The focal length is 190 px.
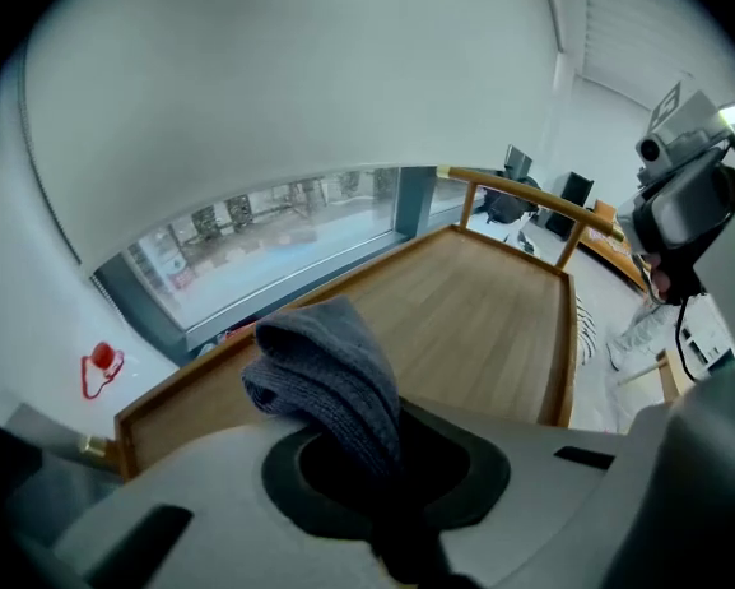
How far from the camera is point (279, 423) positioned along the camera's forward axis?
0.069m

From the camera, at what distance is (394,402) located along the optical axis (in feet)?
0.263

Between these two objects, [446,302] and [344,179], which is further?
[344,179]

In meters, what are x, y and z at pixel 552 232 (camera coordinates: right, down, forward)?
(2.860, -0.997, 2.207)

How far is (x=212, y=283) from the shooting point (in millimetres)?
513

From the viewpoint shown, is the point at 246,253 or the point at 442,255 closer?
the point at 442,255

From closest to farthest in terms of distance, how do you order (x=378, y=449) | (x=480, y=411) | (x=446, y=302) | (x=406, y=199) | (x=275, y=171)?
(x=378, y=449), (x=480, y=411), (x=446, y=302), (x=275, y=171), (x=406, y=199)

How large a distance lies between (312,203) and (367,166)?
26.4cm

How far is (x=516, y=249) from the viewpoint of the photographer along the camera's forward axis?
0.334 m

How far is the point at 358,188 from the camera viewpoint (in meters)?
0.655

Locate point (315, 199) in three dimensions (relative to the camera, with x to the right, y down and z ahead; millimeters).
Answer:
(-171, -309, 585)

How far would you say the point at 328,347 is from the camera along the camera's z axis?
0.270 feet

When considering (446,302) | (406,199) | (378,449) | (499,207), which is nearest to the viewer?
(378,449)

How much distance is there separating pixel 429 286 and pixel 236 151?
14.05 inches

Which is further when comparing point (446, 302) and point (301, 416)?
point (446, 302)

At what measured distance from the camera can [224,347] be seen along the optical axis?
0.171 meters

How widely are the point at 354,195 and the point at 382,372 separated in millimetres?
705

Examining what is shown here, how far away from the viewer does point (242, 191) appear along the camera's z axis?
0.865ft

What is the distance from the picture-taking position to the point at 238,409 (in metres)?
0.139

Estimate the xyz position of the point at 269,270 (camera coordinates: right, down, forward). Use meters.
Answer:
(-0.331, -0.080, 0.614)

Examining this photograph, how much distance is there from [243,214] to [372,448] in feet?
2.018

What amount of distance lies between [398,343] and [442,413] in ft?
0.405

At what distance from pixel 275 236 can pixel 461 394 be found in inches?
24.70
